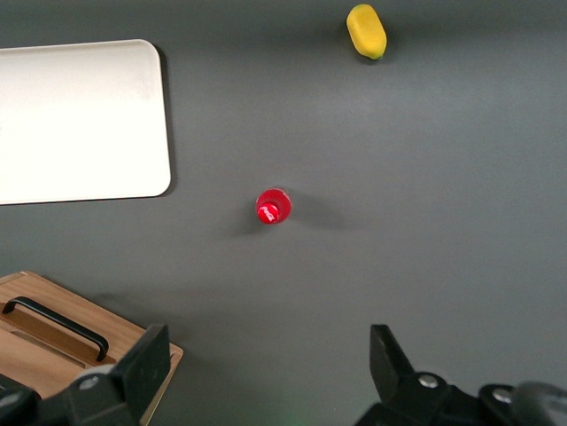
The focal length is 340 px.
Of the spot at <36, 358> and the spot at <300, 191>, the spot at <36, 358> is higher.
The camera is 24.4 in above the table.
